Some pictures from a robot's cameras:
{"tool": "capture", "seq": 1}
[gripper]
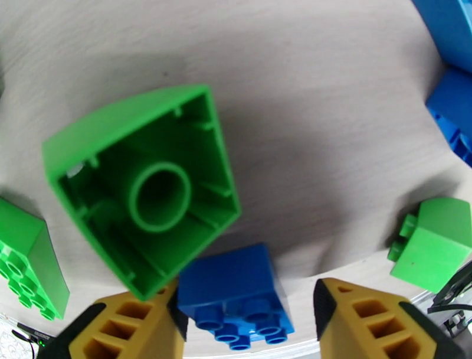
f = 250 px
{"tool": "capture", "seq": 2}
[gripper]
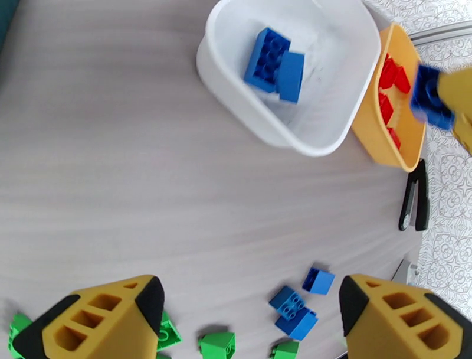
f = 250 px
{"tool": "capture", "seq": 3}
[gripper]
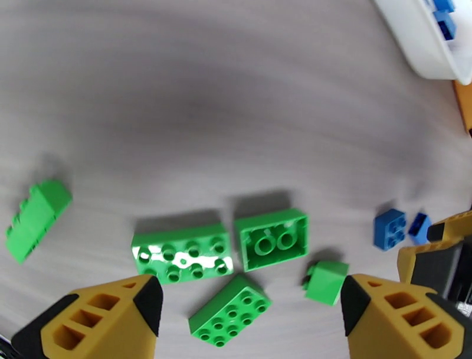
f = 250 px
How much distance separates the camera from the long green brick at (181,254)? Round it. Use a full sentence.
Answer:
The depth at the long green brick at (181,254) is 14 centimeters.
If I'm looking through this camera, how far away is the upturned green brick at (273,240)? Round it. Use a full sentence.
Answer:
The distance between the lens and the upturned green brick at (273,240) is 16 centimeters.
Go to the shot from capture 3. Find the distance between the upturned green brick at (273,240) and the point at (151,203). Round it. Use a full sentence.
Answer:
Taking depth into account, the upturned green brick at (273,240) and the point at (151,203) are 8 centimeters apart.
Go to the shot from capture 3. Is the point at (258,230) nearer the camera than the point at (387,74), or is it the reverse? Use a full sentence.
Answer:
Looking at the point at (258,230) and the point at (387,74), the camera sits closer to the point at (258,230).
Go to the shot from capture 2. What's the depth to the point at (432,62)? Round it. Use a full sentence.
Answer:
Relative to the camera, the point at (432,62) sits at a depth of 47 centimeters.
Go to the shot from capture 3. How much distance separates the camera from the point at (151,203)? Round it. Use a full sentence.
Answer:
As far as I can tell, the point at (151,203) is 15 centimeters from the camera.
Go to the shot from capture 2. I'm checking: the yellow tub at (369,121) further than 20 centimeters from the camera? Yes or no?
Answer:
yes
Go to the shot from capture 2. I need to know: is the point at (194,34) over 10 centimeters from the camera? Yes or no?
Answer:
yes
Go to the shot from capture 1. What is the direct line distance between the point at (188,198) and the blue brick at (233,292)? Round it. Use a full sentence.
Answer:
The blue brick at (233,292) lies at a distance from the point at (188,198) of about 4 centimeters.
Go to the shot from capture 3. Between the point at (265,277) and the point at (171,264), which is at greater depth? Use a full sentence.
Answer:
When the point at (265,277) and the point at (171,264) are compared by camera distance, the farther is the point at (265,277).
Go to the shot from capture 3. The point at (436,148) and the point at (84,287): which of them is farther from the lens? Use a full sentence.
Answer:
Seen from the camera, of the point at (436,148) and the point at (84,287) the further one is the point at (436,148).
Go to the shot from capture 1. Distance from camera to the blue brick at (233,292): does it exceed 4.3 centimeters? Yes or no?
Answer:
yes
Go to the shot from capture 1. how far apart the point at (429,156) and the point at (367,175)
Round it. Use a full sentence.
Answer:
In the real scene, the point at (429,156) and the point at (367,175) are separated by 3 centimeters, point to point.
